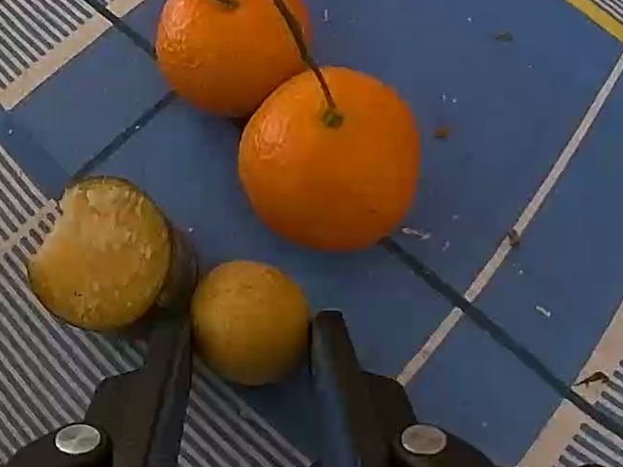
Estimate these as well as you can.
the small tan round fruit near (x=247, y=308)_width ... 0.024m
